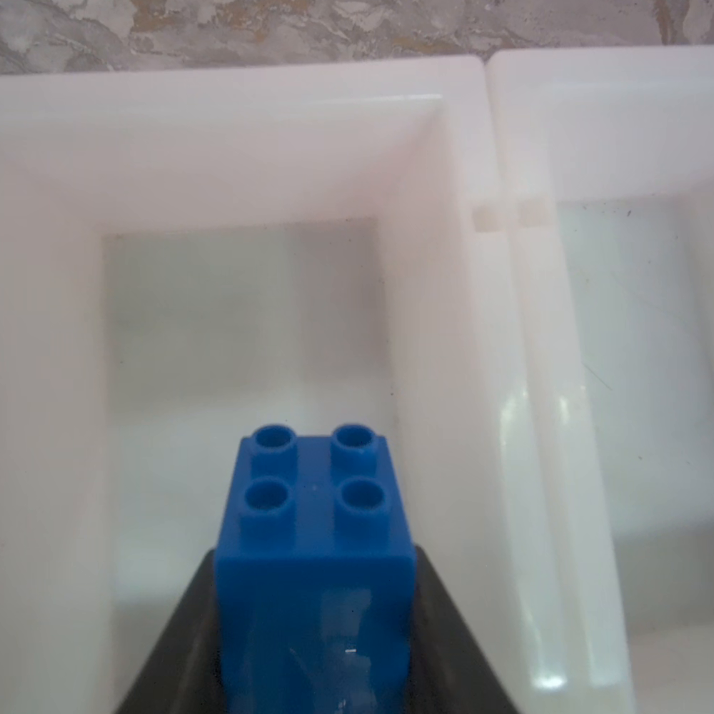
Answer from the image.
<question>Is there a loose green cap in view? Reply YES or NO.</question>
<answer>NO</answer>
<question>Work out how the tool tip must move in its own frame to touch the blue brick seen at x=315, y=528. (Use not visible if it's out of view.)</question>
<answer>0mm right, then 21mm up, then 7mm back</answer>
